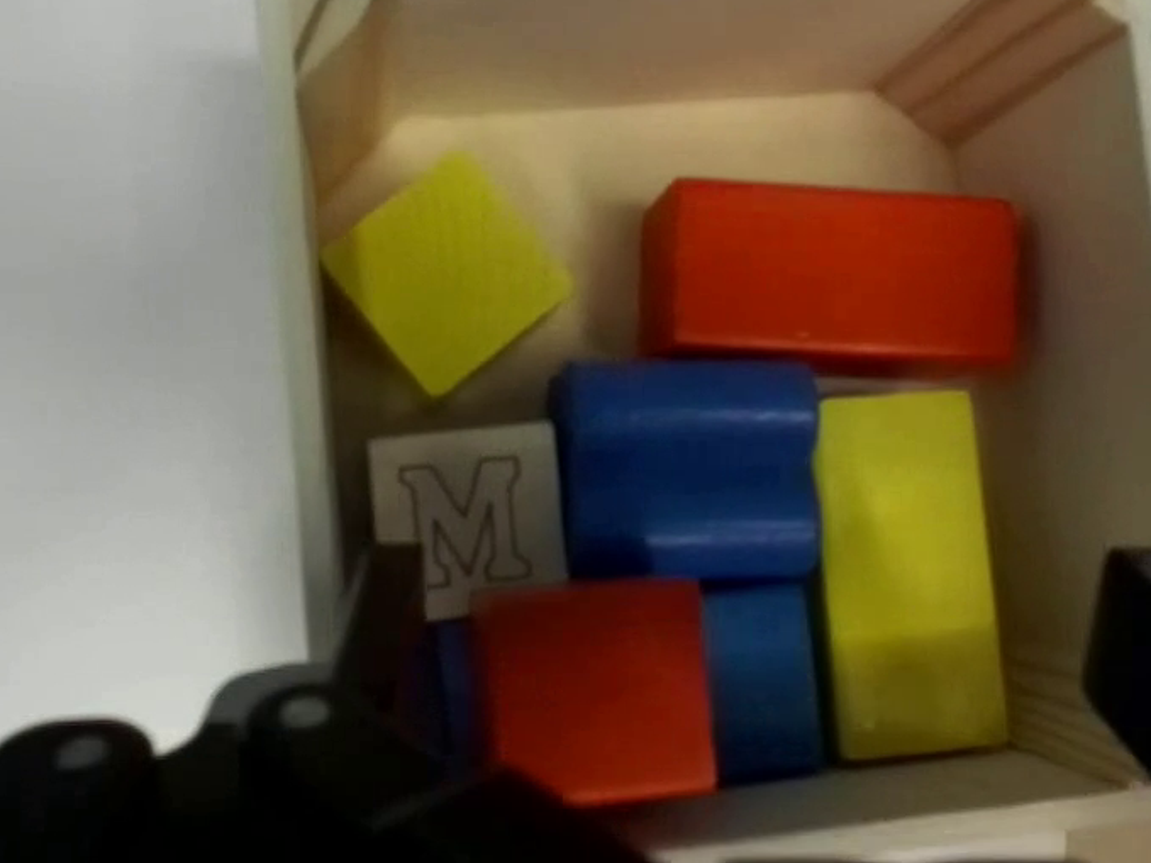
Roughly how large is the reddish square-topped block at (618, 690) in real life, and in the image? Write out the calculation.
True span ~ 3.4 cm
Endpoints: (480, 703), (706, 682)
Span in the image = sqrt((706 - 480)**2 + (703 - 682)**2) = 227 px
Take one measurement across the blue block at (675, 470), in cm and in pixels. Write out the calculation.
True span ~ 4.1 cm
Endpoints: (562, 472), (810, 468)
Span in the image = sqrt((810 - 562)**2 + (472 - 468)**2) = 248 px
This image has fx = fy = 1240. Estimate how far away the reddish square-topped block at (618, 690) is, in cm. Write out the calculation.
Distance = focal length * true span / span in the image = 1240 * 3.4 / 227 = 18.6 cm
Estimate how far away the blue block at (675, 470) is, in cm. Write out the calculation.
Distance = focal length * true span / span in the image = 1240 * 4.1 / 248 = 20.5 cm
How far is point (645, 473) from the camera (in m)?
0.20
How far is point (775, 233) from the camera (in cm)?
20.8
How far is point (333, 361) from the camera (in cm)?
22.2
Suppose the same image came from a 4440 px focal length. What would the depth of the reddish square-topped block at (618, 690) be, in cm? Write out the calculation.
Distance = focal length * true span / span in the image = 4440 * 3.4 / 227 = 66.5 cm
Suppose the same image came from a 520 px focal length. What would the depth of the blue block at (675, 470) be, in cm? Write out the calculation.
Distance = focal length * true span / span in the image = 520 * 4.1 / 248 = 8.6 cm
